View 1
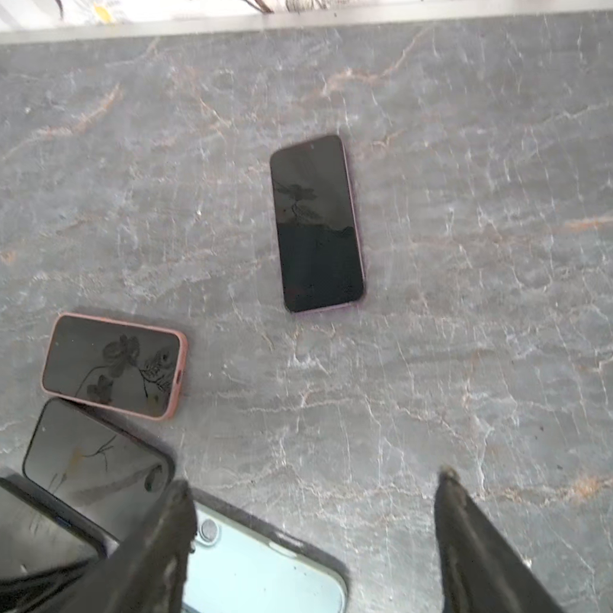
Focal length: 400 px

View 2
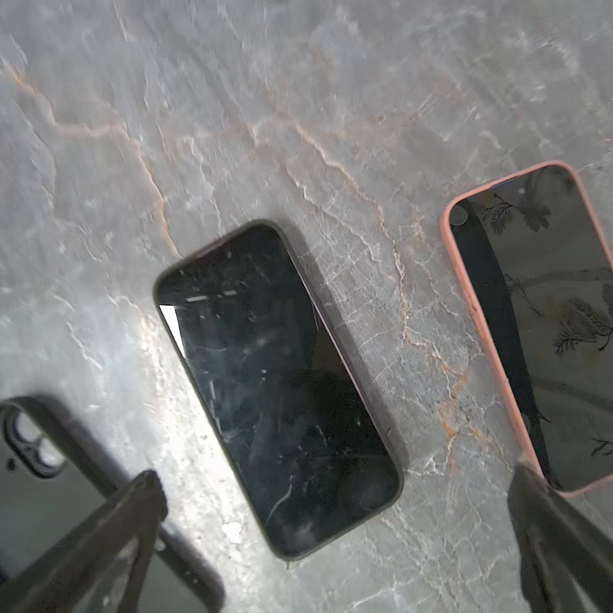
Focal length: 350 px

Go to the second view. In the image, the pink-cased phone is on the right.
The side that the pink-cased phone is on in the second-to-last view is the left.
